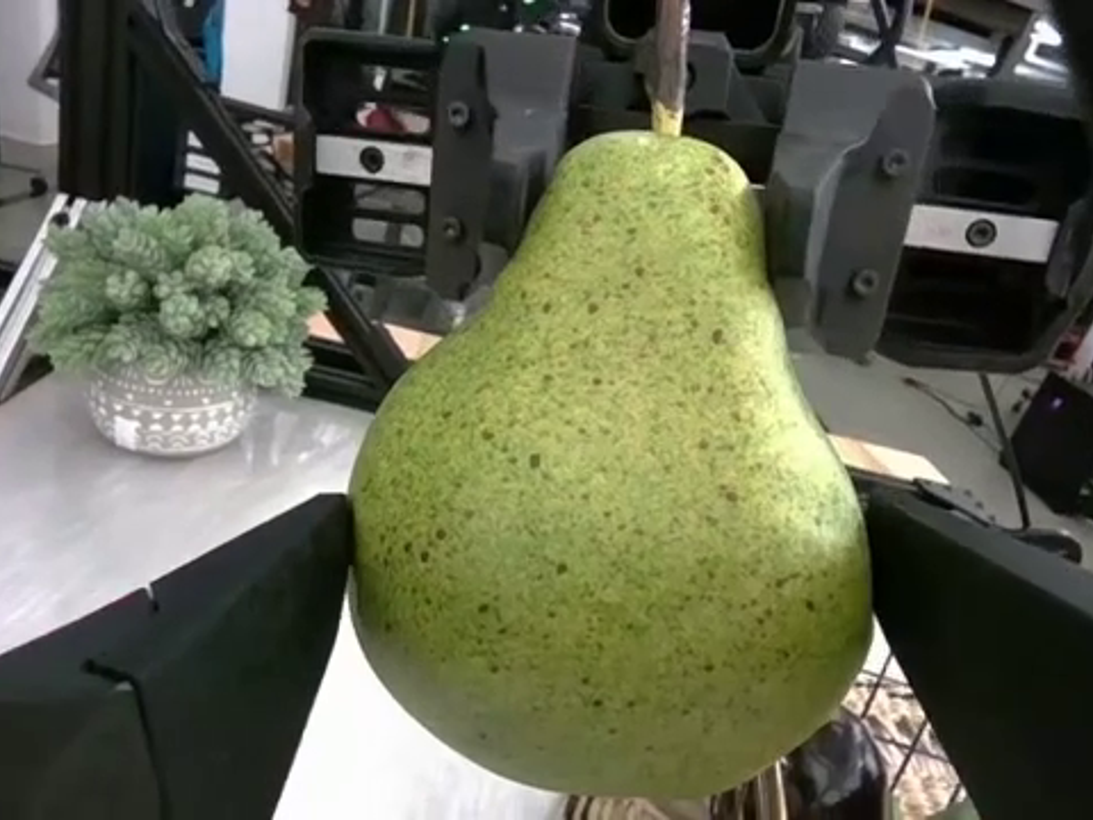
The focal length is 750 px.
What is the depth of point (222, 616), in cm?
7.2
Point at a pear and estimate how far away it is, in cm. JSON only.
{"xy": [611, 602], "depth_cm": 8.5}
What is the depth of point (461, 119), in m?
0.153
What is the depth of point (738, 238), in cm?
10.5
